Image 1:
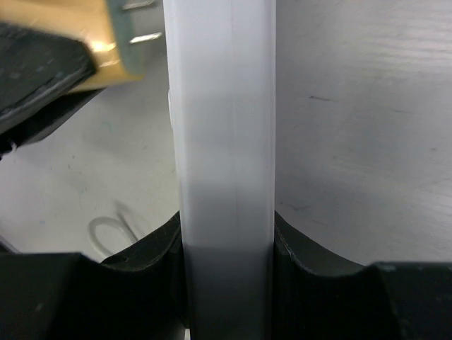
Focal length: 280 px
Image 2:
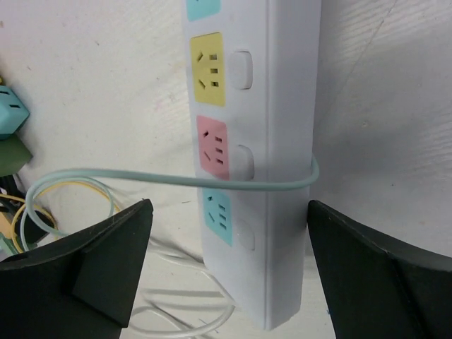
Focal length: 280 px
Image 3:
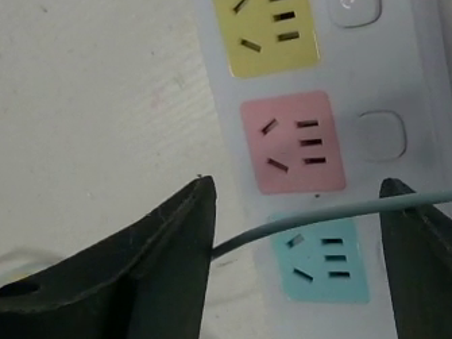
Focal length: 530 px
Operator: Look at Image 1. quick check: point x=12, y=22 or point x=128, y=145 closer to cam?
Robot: point x=12, y=22
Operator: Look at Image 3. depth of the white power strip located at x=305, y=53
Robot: 0.166 metres
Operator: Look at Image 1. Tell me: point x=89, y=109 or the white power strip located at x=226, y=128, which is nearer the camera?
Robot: the white power strip located at x=226, y=128
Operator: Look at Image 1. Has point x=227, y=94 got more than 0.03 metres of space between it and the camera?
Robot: yes
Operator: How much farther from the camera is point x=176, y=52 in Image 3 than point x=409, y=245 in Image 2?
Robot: 0.141 metres
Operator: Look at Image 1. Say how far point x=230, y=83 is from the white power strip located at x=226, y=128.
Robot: 0.012 metres
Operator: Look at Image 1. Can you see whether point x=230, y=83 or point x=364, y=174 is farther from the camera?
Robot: point x=364, y=174
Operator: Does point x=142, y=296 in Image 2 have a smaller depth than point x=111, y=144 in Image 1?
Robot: no
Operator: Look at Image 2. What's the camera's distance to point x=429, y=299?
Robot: 0.058 metres
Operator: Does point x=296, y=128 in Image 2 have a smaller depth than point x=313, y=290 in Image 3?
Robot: yes
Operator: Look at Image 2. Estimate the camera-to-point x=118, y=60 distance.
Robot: 0.217 metres
